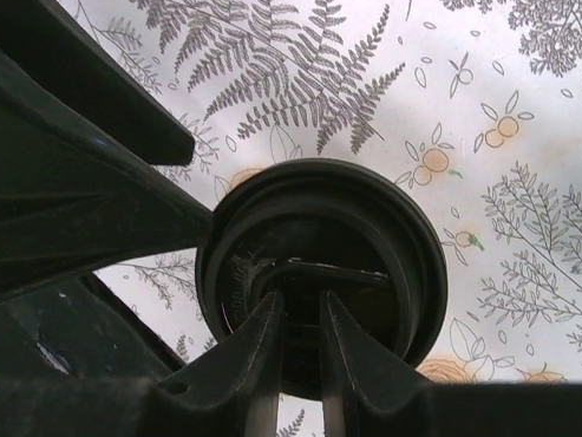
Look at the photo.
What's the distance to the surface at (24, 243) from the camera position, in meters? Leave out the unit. 0.126
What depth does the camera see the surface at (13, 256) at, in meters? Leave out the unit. 0.127
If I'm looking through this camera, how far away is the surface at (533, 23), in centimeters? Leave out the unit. 21.1
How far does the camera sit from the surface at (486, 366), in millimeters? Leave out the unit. 245
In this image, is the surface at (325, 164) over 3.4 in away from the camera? yes
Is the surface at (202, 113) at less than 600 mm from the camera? yes
